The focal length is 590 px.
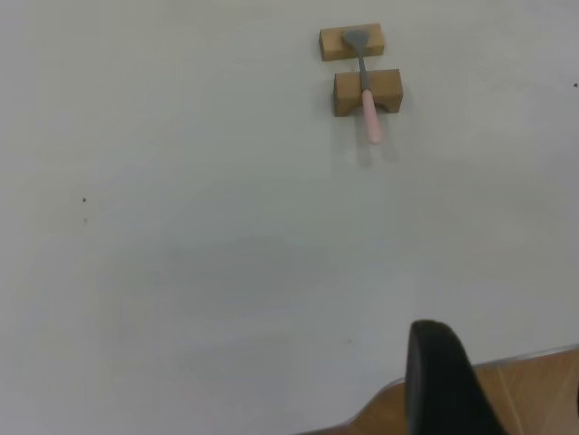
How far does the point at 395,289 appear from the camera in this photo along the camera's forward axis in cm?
49.9

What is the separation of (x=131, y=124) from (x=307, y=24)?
0.704 ft

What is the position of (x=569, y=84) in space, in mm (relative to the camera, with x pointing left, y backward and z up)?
(-277, -596, 132)

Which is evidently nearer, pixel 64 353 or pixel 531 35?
pixel 64 353

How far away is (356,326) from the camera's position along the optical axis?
0.485m

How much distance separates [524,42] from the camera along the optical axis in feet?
2.046

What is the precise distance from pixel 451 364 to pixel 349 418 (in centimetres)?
37.1

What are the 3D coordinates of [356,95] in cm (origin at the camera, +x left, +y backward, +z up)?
(-6.3, -56.5, 11.5)

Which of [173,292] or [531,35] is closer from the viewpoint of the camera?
[173,292]

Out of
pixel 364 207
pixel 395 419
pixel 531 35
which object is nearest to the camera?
pixel 395 419

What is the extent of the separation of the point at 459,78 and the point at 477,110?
0.042 meters

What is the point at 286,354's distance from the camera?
475 millimetres

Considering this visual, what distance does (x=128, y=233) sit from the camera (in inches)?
20.88

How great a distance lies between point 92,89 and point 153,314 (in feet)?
0.834

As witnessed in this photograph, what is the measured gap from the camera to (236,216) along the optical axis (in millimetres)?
536

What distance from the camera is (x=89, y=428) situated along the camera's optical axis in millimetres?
453

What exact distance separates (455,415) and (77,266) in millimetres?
476

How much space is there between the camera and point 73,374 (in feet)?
1.551

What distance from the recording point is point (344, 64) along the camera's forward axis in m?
0.616

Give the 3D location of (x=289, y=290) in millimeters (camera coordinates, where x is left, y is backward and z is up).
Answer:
(0, -501, -62)

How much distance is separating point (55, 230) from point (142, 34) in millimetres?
238

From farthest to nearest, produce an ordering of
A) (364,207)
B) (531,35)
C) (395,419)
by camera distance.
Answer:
1. (531,35)
2. (364,207)
3. (395,419)
